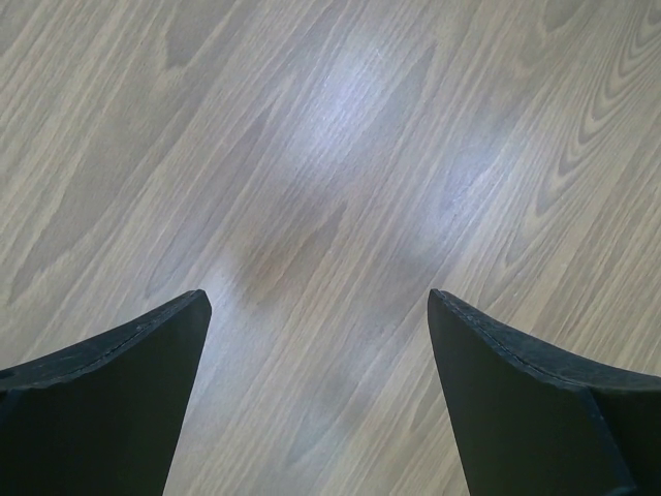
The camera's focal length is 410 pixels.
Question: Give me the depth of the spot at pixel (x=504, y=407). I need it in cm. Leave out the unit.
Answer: 8.5

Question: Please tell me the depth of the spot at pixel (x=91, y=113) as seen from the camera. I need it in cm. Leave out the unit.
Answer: 26.7

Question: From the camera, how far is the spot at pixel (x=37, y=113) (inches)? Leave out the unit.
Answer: 10.3

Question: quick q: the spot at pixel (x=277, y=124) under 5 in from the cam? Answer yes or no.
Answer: no

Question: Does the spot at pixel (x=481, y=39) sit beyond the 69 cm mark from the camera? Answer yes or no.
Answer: no

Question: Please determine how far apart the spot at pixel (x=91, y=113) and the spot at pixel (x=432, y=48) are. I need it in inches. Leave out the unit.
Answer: 9.5

